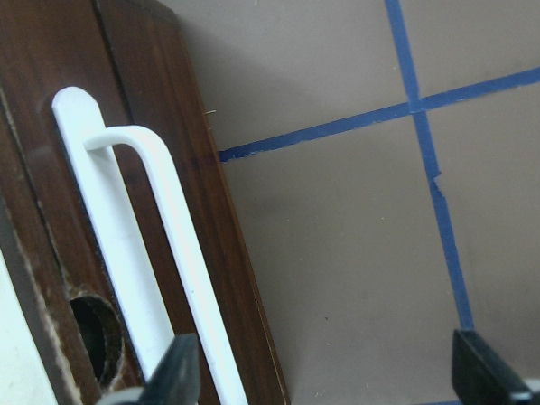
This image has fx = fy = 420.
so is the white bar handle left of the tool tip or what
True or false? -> True.
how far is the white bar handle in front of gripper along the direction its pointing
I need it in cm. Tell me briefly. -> Around 2.4 centimetres to go.
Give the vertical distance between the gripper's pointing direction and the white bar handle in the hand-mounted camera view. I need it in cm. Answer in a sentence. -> Offset is 7.6 centimetres up.
